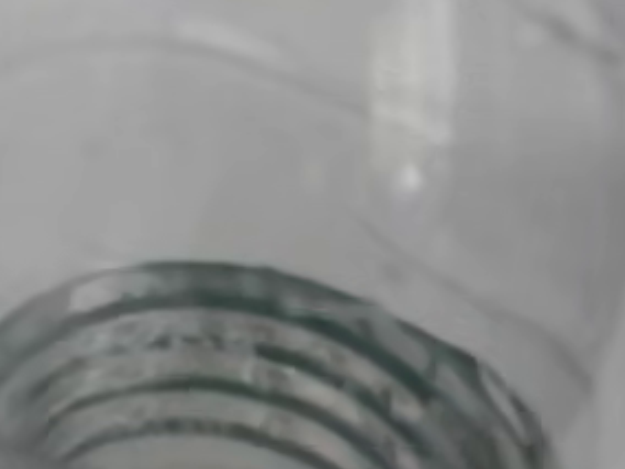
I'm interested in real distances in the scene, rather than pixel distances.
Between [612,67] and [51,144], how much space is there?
19.9cm

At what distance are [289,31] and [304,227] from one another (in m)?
0.112

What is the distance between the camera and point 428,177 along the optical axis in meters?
0.308

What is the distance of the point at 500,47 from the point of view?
1.274ft

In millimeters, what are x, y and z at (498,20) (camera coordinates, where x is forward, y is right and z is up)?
(406, 67, 78)

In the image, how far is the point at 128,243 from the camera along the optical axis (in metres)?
0.262

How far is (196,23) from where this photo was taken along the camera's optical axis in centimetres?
36.0

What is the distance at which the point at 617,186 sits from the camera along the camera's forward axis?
1.028 feet

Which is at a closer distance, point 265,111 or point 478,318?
point 478,318

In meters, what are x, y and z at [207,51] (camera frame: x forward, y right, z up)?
(0.347, -0.034, 0.059)

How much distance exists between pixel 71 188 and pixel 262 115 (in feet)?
0.228

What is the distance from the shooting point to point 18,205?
0.886 feet

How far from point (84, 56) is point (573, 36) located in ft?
0.589

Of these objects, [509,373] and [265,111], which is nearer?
[509,373]

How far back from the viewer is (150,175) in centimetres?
28.9

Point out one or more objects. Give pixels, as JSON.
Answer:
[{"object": "bottle", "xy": [258, 404]}]

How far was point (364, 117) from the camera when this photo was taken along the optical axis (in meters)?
0.331
